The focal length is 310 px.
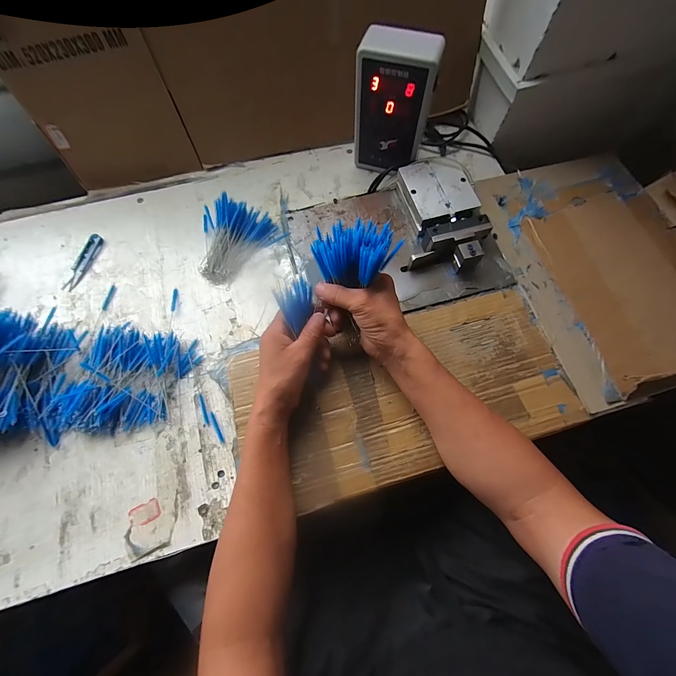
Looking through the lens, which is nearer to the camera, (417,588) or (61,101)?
(417,588)

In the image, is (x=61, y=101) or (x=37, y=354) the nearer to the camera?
(x=37, y=354)

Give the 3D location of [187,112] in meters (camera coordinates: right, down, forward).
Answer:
(-0.254, -0.380, 0.518)

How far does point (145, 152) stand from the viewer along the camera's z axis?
0.552 metres

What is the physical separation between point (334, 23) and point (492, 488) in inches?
26.75

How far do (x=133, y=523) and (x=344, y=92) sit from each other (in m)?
0.720

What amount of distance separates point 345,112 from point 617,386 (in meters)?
0.611

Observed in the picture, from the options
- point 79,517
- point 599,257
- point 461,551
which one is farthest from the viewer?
point 599,257

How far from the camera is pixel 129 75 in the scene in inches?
18.65

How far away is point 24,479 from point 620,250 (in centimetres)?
91.3

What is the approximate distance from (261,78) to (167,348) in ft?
1.550

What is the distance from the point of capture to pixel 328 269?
14.43 inches

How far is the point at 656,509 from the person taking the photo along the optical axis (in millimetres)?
709

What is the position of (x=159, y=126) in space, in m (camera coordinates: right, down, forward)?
(-0.305, -0.361, 0.525)

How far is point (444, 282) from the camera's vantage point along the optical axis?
1.550 ft

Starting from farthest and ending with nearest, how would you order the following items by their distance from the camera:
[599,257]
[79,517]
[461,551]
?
[599,257] > [461,551] > [79,517]

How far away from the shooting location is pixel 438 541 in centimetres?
45.4

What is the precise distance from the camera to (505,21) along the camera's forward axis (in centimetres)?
48.0

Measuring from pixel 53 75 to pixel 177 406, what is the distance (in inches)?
20.87

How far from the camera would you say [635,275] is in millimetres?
470

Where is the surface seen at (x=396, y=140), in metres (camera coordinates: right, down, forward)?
(0.095, -0.321, 0.501)

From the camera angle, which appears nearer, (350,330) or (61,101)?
(350,330)

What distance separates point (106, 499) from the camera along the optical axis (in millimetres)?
386
